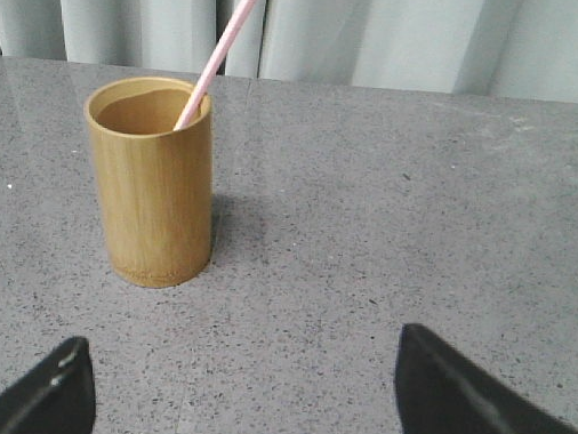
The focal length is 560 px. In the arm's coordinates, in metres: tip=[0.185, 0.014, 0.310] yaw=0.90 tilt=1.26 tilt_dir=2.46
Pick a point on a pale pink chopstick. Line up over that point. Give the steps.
Pale pink chopstick: pixel (225, 45)
Where the gripper would land: below the picture
Offset right in the picture ≈ -0.012 m
Offset up in the picture ≈ 0.279 m
Picture right, in the arm's axes = (cos(yaw), sin(yaw)) = (cos(0.90), sin(0.90)) = (0.622, 0.783)
Picture up, in the arm's axes = (-sin(yaw), cos(yaw)) = (-0.783, 0.622)
Move = offset right × picture right + offset up × picture up = -0.012 × (0.622, 0.783) + 0.279 × (-0.783, 0.622) = (-0.226, 0.164) m
Target = tip + move = (0.185, 0.014) + (-0.226, 0.164) = (-0.041, 0.178) m
Length of the move = √((-0.226)² + 0.164²) = 0.279 m
Lined up before the move (within 0.02 m)? 0.279 ≥ 0.02, so no
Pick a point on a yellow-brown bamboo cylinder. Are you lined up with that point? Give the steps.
Yellow-brown bamboo cylinder: pixel (151, 181)
Where the gripper would land: below the picture
Offset right in the picture ≈ -0.059 m
Offset up in the picture ≈ 0.216 m
Picture right, in the arm's axes = (cos(yaw), sin(yaw)) = (cos(0.90), sin(0.90)) = (0.622, 0.783)
Picture up, in the arm's axes = (-sin(yaw), cos(yaw)) = (-0.783, 0.622)
Move = offset right × picture right + offset up × picture up = -0.059 × (0.622, 0.783) + 0.216 × (-0.783, 0.622) = (-0.206, 0.088) m
Target = tip + move = (0.185, 0.014) + (-0.206, 0.088) = (-0.021, 0.102) m
Length of the move = √((-0.206)² + 0.088²) = 0.224 m
Lined up (within 0.02 m)? 0.224 ≥ 0.02, so no
